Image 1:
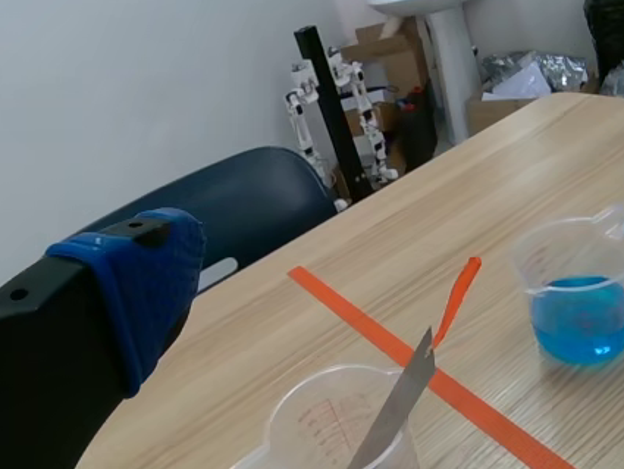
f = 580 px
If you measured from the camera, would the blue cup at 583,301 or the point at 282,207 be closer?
blue cup at 583,301
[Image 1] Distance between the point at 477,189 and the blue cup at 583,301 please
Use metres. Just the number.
0.345
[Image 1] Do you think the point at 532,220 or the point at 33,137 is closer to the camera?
point at 532,220
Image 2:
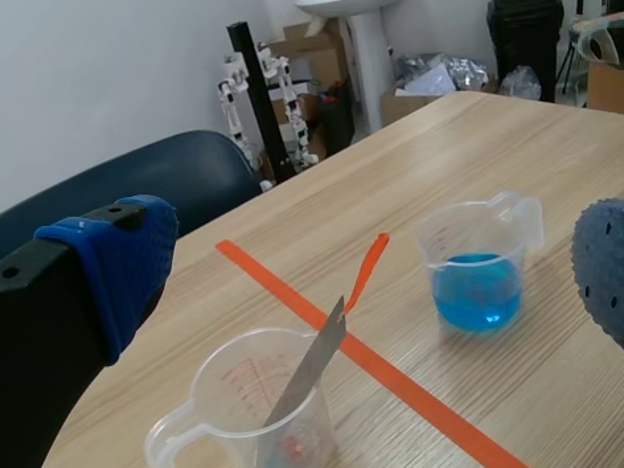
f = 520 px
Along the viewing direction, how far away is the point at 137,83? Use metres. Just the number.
1.727
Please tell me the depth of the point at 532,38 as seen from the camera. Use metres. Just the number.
2.132
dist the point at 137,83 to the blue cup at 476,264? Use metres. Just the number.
1.590
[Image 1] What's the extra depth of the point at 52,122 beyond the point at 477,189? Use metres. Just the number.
0.780
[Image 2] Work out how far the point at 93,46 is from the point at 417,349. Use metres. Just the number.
1.505
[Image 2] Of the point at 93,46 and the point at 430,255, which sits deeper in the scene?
point at 93,46
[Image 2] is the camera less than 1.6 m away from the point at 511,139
yes
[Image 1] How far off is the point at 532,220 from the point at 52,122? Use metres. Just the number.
1.271
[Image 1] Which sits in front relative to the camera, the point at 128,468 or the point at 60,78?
point at 128,468
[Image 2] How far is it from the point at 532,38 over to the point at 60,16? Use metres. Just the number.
1.776
